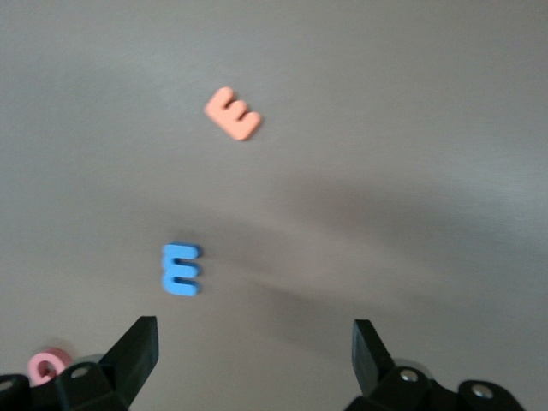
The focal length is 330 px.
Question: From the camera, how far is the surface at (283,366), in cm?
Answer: 24.4

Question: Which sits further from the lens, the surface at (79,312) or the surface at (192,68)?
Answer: surface at (79,312)

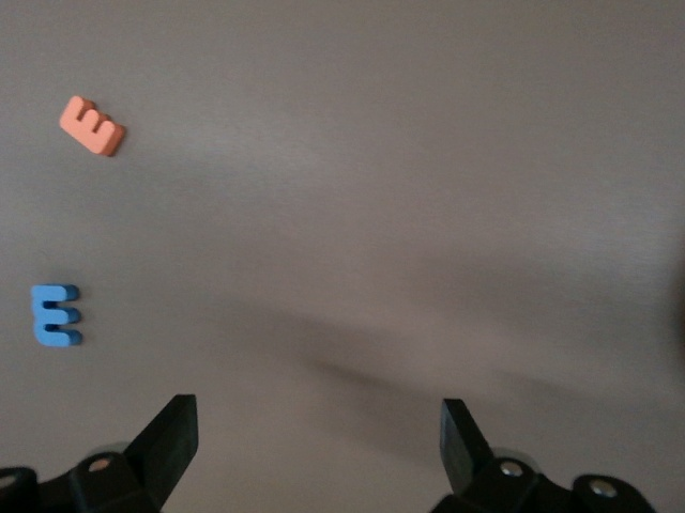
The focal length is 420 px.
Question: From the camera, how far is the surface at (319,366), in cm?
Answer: 22.5

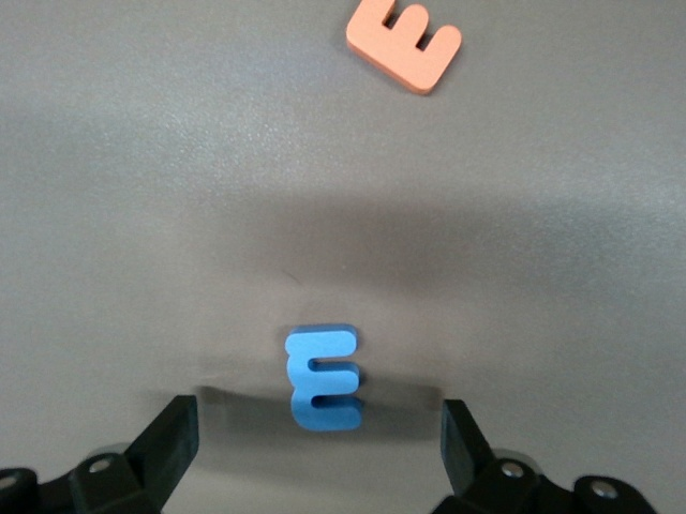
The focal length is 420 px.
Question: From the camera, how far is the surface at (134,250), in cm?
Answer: 14.3

